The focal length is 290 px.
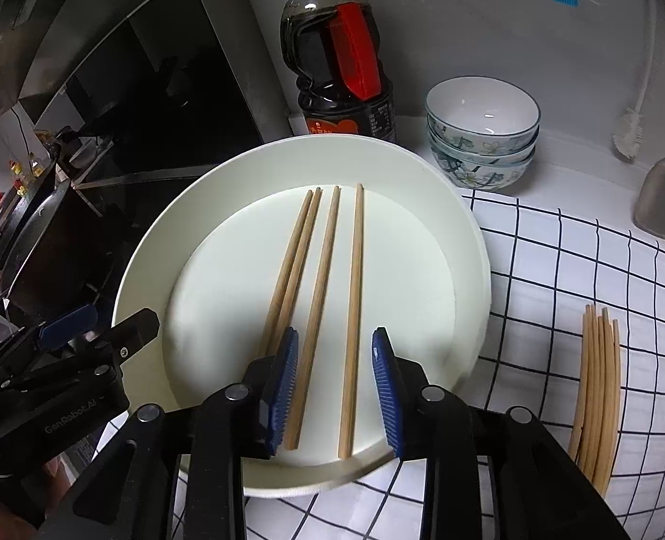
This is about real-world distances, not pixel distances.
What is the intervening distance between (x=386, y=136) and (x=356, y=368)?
9.12 inches

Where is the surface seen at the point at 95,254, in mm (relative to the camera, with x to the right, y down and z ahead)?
(-304, -21, 287)

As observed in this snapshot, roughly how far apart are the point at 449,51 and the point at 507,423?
0.344 meters

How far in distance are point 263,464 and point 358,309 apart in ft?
0.436

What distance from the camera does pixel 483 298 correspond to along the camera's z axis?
0.461ft

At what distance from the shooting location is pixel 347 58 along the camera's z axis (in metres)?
0.211

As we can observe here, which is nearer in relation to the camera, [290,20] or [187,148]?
[290,20]

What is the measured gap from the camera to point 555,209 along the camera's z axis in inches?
8.84

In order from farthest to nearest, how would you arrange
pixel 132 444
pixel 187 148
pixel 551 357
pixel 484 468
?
1. pixel 187 148
2. pixel 551 357
3. pixel 484 468
4. pixel 132 444

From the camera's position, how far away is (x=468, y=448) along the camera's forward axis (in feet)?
0.177

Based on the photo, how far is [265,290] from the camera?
244 millimetres

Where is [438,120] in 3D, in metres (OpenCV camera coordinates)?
(0.092, -0.131, 0.222)

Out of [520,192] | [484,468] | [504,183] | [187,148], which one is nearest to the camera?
[484,468]

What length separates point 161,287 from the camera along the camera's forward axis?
0.257m

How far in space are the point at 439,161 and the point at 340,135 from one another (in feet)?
0.339

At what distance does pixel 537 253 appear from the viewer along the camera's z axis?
220mm

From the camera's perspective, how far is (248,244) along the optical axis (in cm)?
27.8

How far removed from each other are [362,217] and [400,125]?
0.165 metres

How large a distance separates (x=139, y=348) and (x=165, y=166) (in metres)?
0.453

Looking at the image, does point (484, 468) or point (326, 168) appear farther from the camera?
point (326, 168)

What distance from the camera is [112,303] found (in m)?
0.282

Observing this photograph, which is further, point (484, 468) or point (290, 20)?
point (290, 20)

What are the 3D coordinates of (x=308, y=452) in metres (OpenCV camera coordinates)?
(-0.016, 0.121, 0.167)
